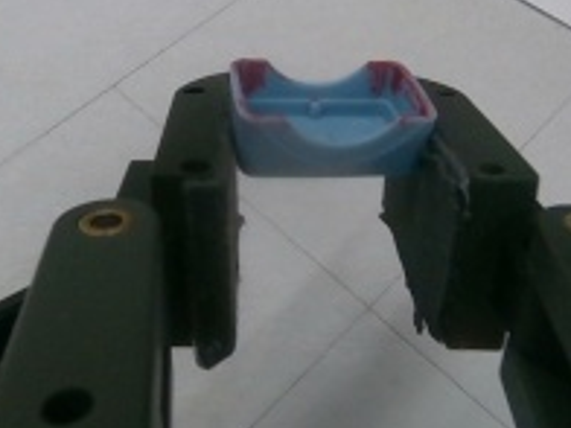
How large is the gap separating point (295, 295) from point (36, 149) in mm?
78

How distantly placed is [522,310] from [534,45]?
0.127m

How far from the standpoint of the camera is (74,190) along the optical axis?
0.154 m

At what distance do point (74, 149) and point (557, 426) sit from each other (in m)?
0.132

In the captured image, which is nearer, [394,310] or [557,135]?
[394,310]

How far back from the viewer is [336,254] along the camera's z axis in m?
0.143

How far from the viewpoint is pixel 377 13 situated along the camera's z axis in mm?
181

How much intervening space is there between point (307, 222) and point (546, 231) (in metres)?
0.087

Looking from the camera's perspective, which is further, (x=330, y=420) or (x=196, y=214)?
(x=330, y=420)

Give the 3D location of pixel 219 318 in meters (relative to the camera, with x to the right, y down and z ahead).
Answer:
(-0.008, 0.012, 0.075)

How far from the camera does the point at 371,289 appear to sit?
138 millimetres

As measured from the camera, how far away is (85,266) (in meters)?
0.065

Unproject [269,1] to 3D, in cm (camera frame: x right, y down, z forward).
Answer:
(-0.5, -6.3, 18.6)

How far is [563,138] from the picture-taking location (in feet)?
0.512

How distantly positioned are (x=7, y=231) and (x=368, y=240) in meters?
0.085

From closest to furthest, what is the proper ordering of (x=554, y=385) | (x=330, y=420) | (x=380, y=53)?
(x=554, y=385)
(x=330, y=420)
(x=380, y=53)

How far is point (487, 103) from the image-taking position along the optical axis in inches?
6.41

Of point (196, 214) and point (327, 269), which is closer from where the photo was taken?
point (196, 214)

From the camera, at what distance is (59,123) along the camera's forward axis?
0.541 feet

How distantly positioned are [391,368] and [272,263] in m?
0.034

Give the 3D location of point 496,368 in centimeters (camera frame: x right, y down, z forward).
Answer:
(4.2, 3.1, 12.8)

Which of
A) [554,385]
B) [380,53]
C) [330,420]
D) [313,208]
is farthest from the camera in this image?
[380,53]

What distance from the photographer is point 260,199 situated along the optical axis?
0.151 meters
